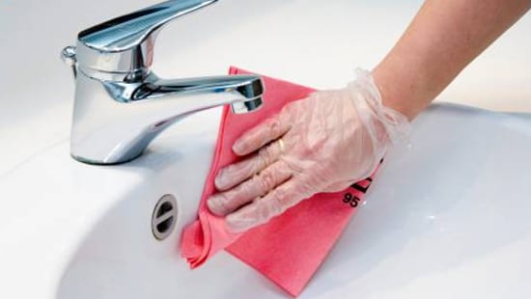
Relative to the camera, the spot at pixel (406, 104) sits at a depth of 816 mm.
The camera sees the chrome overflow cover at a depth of 781 mm.
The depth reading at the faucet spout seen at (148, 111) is 718 mm.
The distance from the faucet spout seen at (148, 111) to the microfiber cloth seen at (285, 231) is 206 mm.
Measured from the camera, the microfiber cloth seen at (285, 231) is 864 mm away.
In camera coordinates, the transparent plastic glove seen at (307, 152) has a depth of 794 mm.
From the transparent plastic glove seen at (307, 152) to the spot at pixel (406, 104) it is 97 mm.
